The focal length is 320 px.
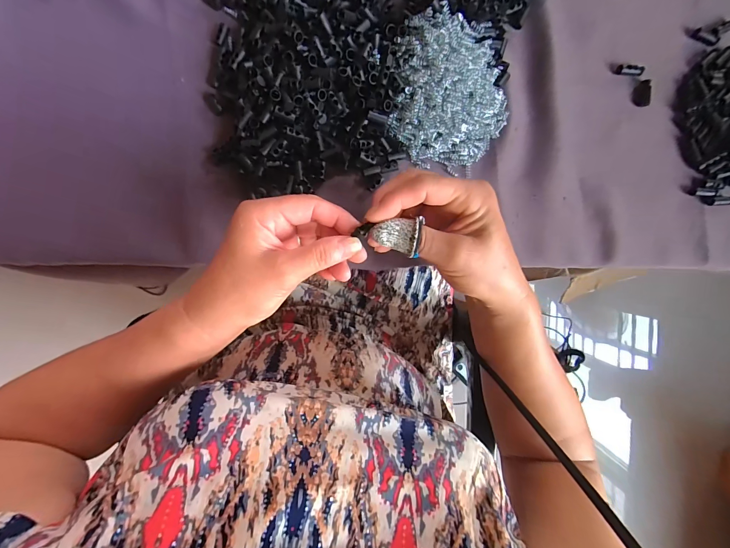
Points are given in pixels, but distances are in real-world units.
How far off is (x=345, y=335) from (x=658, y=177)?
1.223 feet

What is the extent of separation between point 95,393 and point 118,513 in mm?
99

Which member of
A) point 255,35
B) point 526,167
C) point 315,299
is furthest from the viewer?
point 315,299

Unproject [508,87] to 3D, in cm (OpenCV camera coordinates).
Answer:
(14.5, -18.8, 32.4)

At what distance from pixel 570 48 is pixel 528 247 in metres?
0.202

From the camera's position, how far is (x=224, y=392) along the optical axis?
0.224 m

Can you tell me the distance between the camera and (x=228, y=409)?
214 millimetres

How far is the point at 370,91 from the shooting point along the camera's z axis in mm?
297

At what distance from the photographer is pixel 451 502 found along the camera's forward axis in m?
0.205

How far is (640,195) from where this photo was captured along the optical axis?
1.120 feet

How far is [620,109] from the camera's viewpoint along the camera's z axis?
0.332 metres

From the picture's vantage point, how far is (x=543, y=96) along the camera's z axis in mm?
322

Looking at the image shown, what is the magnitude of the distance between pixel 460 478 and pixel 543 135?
32.2cm

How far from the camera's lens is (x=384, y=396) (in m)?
0.301

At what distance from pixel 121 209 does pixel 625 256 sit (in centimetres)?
52.6

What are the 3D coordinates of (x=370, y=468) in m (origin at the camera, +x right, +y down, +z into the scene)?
(0.004, 0.128, 0.212)

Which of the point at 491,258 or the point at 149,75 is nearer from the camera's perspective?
the point at 491,258

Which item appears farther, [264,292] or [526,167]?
[526,167]

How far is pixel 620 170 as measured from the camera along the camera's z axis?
340 millimetres

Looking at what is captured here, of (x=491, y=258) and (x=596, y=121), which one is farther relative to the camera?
(x=596, y=121)

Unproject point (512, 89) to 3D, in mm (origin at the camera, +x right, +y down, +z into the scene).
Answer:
(149, -186, 324)

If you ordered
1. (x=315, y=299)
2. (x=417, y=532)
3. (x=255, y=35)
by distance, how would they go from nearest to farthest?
(x=417, y=532)
(x=255, y=35)
(x=315, y=299)

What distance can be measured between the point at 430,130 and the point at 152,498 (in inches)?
13.33
